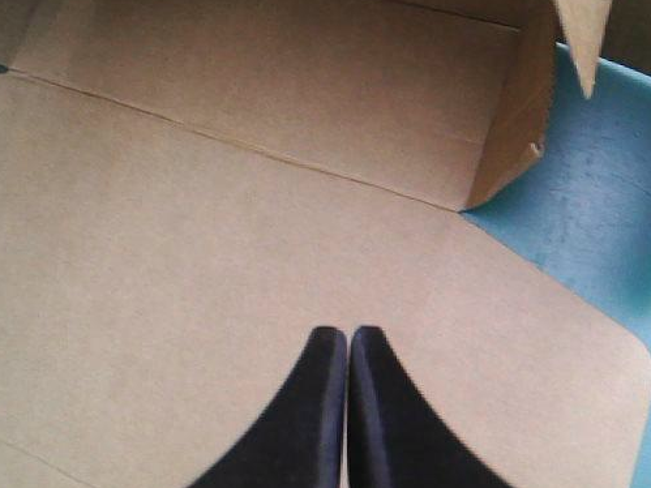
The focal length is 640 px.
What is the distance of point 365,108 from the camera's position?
0.316 meters

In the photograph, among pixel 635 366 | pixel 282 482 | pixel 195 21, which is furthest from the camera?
pixel 195 21

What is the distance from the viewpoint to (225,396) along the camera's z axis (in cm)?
30.4

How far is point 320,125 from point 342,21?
5.7cm

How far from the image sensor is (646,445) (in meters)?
0.268

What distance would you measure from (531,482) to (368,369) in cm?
20.5

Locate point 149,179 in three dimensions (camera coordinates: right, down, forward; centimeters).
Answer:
(-9.1, -3.4, 33.5)

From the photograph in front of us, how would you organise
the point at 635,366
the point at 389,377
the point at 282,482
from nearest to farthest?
the point at 282,482
the point at 389,377
the point at 635,366

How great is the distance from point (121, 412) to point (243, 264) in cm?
9.0

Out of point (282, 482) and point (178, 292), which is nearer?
point (282, 482)

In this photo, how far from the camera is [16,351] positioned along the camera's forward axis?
33.8 centimetres

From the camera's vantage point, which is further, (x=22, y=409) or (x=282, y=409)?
(x=22, y=409)

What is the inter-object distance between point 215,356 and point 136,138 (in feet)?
0.402

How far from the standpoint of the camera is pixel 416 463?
77 mm

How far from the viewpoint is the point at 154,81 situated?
0.343 meters

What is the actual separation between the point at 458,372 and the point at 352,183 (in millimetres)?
100

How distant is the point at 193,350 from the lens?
31.3 cm

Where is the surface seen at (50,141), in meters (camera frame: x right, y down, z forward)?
(-0.150, -0.056, 0.354)

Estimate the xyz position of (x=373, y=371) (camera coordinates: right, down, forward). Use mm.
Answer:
(7, 19, 100)

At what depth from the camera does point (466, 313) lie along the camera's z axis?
0.290 metres

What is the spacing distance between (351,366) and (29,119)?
0.319 m

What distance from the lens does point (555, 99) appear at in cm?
30.2

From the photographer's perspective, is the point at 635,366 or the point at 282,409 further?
the point at 635,366
